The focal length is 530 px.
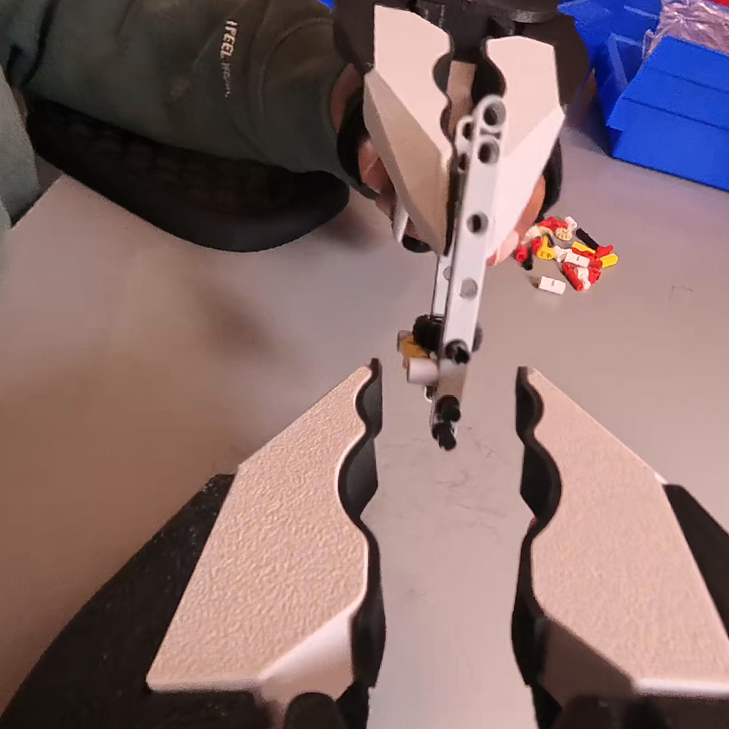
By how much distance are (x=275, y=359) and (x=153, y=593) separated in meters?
0.195

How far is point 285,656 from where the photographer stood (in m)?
0.064

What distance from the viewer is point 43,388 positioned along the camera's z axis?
9.59 inches

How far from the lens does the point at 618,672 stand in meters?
0.056

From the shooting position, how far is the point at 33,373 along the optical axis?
0.817ft

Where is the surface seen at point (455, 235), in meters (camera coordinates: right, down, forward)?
(0.024, -0.032, 0.135)

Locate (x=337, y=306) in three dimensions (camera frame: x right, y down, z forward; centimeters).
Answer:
(-1.1, -3.0, 29.9)

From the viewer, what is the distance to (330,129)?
295mm

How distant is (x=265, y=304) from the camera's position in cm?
29.4

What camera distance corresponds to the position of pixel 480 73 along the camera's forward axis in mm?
189

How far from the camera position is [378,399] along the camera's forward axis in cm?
12.3

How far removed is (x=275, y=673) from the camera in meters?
0.062

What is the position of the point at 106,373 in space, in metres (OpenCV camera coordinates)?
(-0.107, 0.006, 0.252)
